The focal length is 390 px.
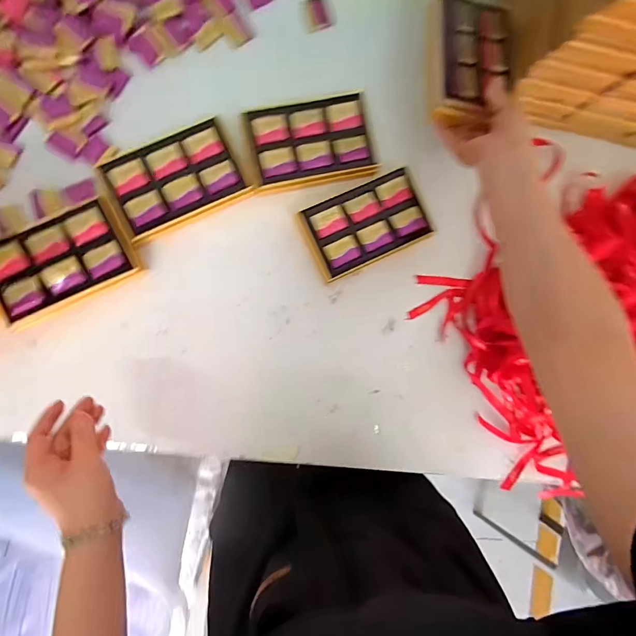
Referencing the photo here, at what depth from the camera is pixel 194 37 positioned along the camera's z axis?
0.527m

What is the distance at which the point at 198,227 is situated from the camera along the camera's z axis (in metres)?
0.499

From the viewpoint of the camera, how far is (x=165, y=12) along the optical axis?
50.8 cm

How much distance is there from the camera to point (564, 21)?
0.422 meters

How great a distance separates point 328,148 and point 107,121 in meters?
0.290

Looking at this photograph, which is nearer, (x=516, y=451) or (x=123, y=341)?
(x=123, y=341)

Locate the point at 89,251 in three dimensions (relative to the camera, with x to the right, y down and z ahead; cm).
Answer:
(-27.8, -8.0, 47.8)

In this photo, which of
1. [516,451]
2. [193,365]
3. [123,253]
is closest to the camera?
[123,253]

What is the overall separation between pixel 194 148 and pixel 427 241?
1.086ft

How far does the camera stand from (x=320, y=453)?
540 mm

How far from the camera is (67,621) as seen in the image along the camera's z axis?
1.047ft

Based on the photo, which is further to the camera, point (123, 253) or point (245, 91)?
point (245, 91)

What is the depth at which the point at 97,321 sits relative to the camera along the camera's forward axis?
506 mm

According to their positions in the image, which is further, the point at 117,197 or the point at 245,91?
the point at 245,91

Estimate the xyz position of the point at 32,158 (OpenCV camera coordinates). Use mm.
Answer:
(-362, -202, 497)

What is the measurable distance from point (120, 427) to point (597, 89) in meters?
0.769

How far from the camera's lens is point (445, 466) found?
0.565 metres

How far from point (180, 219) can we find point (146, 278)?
0.087 metres

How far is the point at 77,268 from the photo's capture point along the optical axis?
0.472 meters

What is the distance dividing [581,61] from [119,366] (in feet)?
2.368

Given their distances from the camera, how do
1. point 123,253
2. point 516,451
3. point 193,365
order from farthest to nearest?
point 516,451 → point 193,365 → point 123,253

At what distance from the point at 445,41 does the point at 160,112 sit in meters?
0.386

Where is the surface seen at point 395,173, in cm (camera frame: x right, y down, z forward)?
(10.4, -19.4, 52.8)
